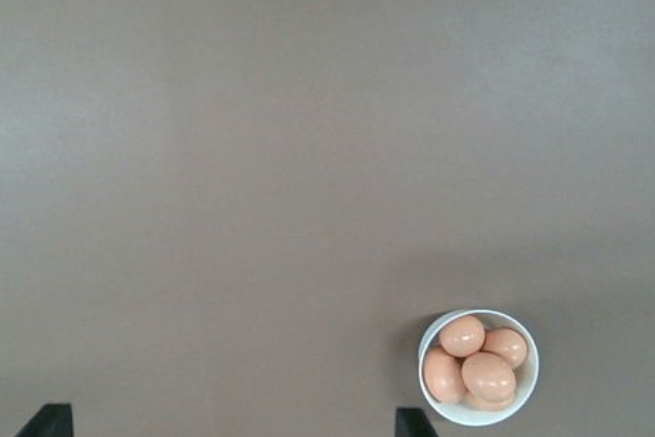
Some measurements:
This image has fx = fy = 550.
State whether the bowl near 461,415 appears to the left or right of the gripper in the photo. right
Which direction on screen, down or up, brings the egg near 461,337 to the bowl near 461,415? down
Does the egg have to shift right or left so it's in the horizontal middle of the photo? left
